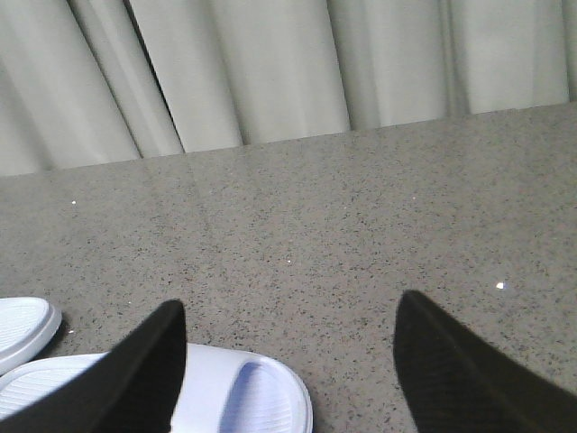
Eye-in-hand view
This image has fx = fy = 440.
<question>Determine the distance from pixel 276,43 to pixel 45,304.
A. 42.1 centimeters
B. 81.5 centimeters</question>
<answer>A. 42.1 centimeters</answer>
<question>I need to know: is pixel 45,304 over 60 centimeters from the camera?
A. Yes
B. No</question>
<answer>B. No</answer>
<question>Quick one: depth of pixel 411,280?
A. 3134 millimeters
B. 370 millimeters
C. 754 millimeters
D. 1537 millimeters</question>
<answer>B. 370 millimeters</answer>
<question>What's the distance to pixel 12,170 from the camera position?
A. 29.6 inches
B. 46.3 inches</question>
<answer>A. 29.6 inches</answer>
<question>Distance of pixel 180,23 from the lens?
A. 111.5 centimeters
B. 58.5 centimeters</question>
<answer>B. 58.5 centimeters</answer>
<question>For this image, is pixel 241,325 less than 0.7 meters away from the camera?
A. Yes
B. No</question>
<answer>A. Yes</answer>
